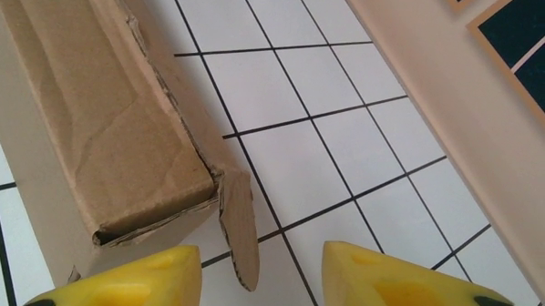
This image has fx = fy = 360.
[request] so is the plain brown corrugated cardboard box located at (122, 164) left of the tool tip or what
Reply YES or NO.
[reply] YES
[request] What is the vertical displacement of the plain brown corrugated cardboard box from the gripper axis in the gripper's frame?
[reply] up 0.6 cm
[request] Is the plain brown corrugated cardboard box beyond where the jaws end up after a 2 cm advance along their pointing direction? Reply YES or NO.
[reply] YES
